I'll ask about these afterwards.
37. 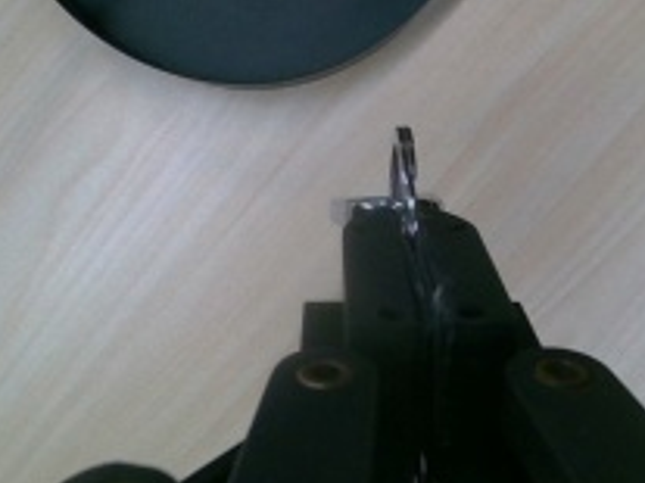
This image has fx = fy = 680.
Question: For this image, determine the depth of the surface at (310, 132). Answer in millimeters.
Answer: Around 237 millimeters

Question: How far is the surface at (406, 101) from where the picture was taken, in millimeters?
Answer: Around 235 millimeters

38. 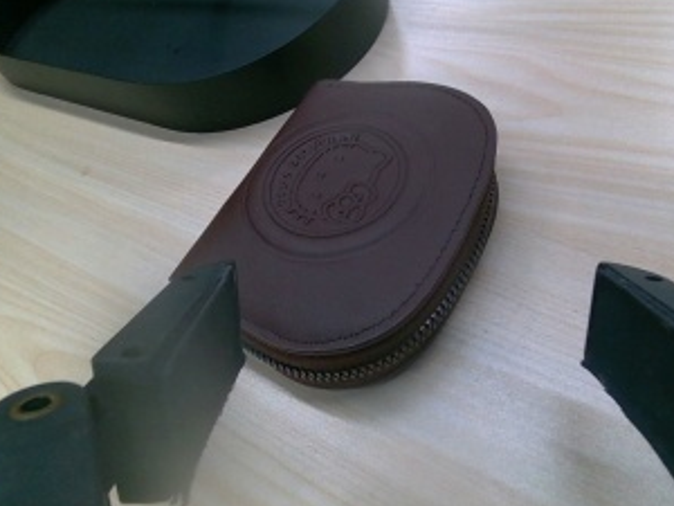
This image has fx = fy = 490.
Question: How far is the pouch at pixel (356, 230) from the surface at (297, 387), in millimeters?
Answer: Around 53 millimeters

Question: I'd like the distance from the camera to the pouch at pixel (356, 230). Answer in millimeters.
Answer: Around 145 millimeters

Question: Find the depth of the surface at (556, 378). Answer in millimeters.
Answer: Around 132 millimeters

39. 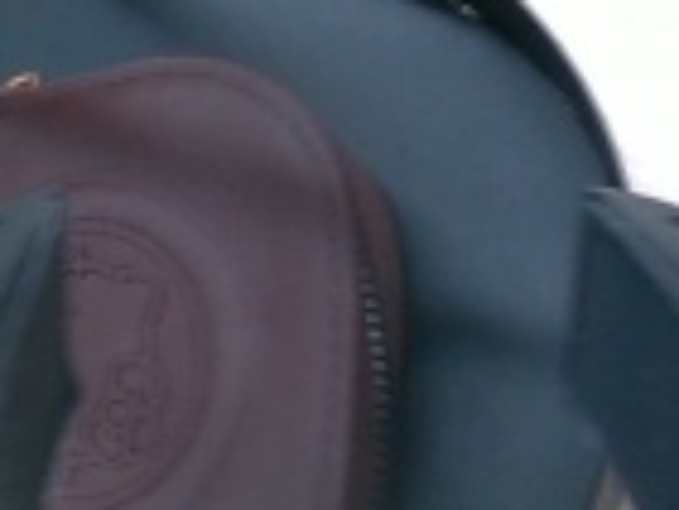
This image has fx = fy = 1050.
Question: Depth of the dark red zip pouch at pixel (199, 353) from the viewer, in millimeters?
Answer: Around 164 millimeters

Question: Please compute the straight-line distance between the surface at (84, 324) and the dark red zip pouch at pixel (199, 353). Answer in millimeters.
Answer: Around 22 millimeters

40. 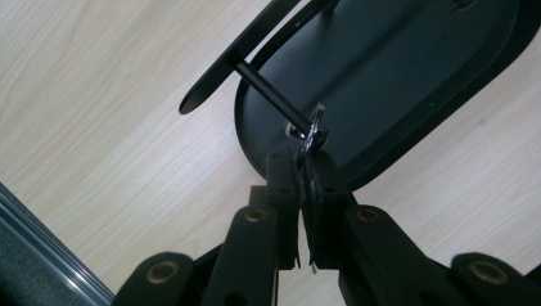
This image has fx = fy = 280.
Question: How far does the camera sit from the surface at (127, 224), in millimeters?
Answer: Around 296 millimeters

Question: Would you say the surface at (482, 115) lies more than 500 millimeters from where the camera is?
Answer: No

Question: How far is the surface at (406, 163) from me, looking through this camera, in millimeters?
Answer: Around 275 millimeters

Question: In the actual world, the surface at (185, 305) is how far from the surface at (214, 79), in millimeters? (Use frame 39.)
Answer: Around 37 millimeters

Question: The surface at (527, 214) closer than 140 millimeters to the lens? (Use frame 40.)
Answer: No

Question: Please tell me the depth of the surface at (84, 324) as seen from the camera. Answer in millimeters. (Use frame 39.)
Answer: Around 172 millimeters

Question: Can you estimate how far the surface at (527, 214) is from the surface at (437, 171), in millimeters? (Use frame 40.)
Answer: Around 100 millimeters

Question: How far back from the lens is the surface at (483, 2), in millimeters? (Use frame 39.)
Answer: Around 184 millimeters

